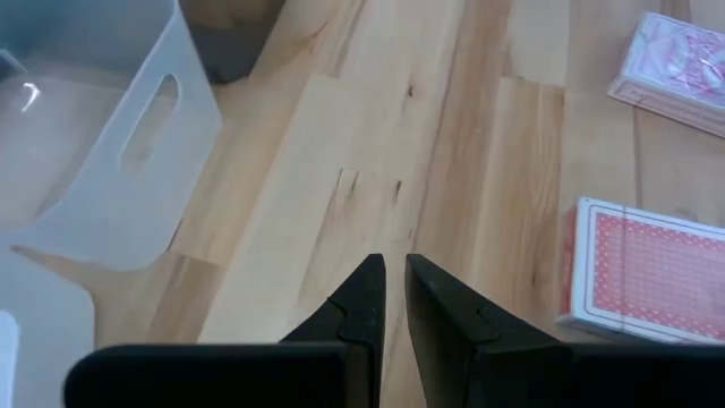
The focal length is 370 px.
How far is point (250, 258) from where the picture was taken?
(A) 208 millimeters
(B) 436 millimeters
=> (A)
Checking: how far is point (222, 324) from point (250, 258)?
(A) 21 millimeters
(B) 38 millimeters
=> (B)
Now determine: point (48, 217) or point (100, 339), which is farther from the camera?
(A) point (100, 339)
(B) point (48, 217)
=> (A)
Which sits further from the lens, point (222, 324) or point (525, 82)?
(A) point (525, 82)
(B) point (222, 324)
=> (A)
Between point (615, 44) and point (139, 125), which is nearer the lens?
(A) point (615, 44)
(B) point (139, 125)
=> (B)
